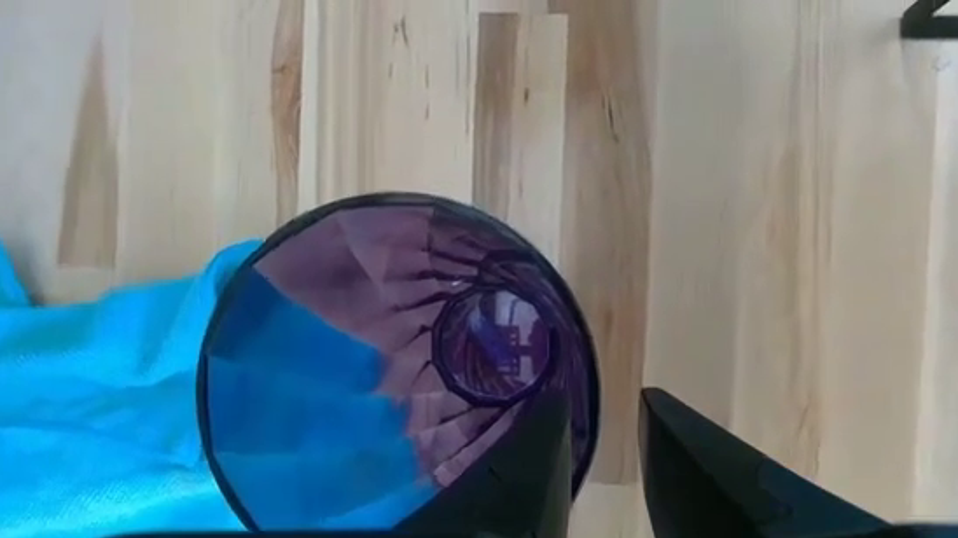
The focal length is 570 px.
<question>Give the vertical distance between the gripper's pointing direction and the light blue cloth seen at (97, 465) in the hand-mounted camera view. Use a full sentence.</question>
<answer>In the wrist camera image, the vertical offset of the light blue cloth seen at (97, 465) from the gripper's pointing line is 10.0 centimetres down.</answer>
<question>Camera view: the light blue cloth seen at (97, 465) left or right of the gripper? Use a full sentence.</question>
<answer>Measured against the claw, the light blue cloth seen at (97, 465) lies left.</answer>
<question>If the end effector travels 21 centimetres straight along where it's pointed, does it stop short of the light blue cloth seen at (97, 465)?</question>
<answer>no</answer>
